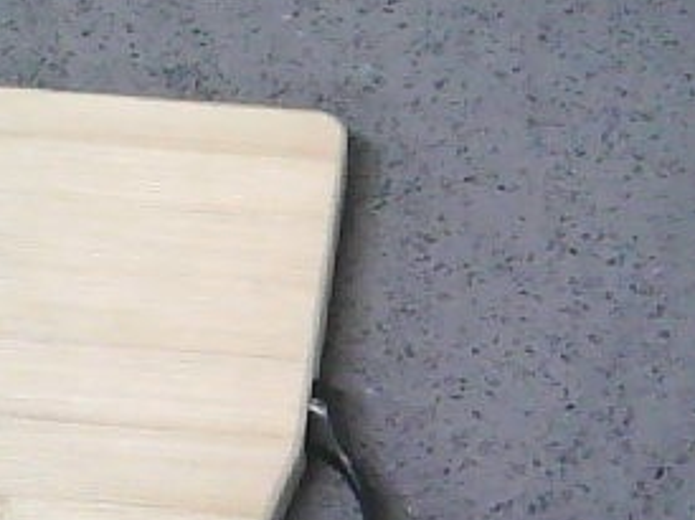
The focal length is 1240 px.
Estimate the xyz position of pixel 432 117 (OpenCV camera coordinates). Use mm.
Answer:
(26, -43, 374)

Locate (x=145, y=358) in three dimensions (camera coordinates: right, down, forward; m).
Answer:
(-0.050, 0.024, 0.320)

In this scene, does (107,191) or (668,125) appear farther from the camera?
(668,125)

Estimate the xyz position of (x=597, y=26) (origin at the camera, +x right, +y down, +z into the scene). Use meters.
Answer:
(0.080, -0.075, 0.390)

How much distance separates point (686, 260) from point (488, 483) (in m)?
0.09

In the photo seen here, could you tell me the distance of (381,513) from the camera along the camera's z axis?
1.036 ft

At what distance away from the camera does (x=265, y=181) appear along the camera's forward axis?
0.34 m

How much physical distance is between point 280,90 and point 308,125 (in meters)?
0.04

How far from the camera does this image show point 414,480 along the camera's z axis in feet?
1.05

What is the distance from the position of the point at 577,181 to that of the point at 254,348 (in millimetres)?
109

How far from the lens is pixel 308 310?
1.062 feet

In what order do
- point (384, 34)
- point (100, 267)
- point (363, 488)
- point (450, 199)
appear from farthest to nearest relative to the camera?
1. point (384, 34)
2. point (450, 199)
3. point (100, 267)
4. point (363, 488)

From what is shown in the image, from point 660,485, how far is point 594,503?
1.8cm

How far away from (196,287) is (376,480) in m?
0.07

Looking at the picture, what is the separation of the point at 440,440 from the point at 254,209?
79 millimetres

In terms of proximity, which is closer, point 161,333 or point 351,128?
point 161,333

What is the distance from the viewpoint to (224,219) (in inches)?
13.33

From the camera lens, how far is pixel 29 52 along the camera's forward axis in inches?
15.48

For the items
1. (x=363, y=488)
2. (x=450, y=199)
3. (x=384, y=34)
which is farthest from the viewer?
(x=384, y=34)

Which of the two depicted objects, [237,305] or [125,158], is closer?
[237,305]

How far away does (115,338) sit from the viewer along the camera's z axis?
1.061 ft

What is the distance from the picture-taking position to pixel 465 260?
0.35 metres

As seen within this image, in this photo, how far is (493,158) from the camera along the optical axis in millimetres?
366
